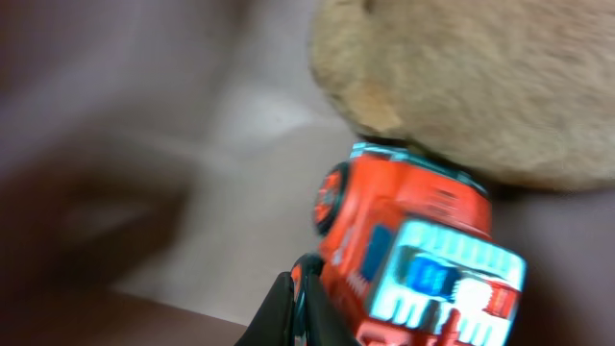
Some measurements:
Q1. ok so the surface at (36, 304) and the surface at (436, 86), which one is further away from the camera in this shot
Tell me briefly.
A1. The surface at (36, 304), I'd say.

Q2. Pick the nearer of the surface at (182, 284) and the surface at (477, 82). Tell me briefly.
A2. The surface at (477, 82), I think.

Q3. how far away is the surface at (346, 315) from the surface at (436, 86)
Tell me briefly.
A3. Roughly 2.6 inches in a straight line.

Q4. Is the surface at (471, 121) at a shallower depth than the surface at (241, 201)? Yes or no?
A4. Yes.

